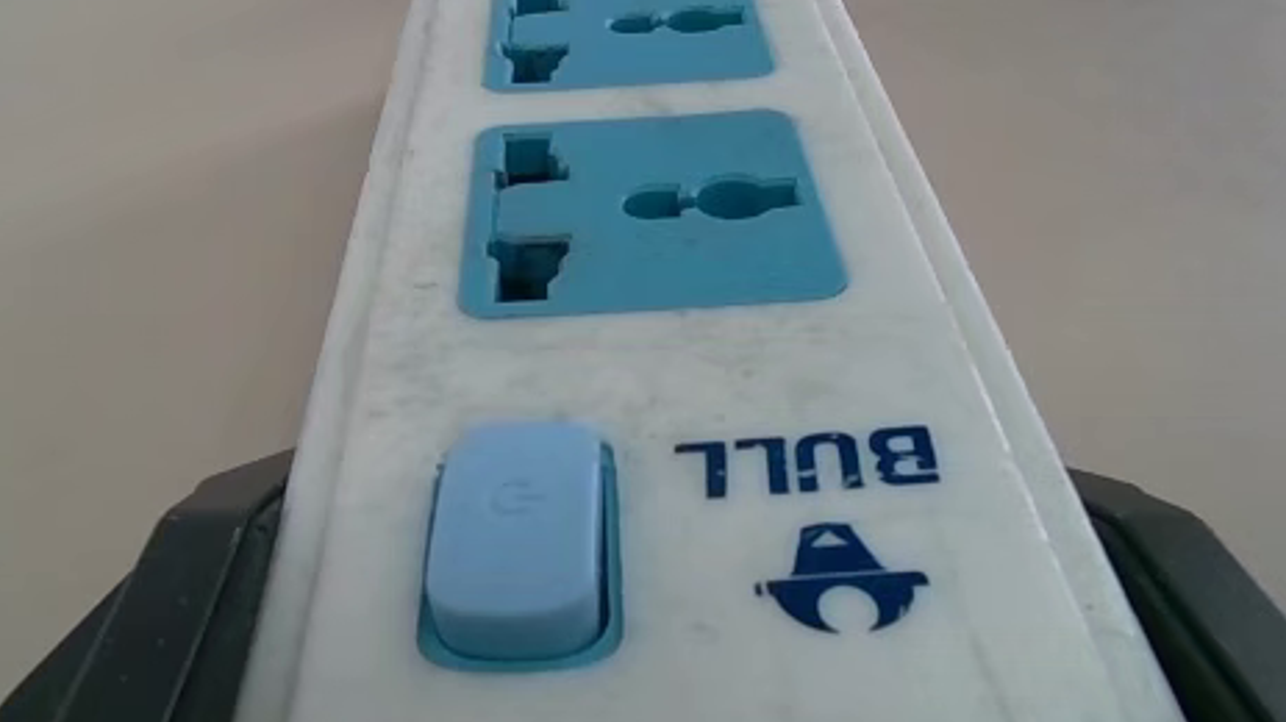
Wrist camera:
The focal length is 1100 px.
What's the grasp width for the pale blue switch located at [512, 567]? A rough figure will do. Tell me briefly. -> 1 cm
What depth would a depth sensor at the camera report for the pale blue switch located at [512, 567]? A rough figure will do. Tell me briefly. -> Roughly 6 cm.
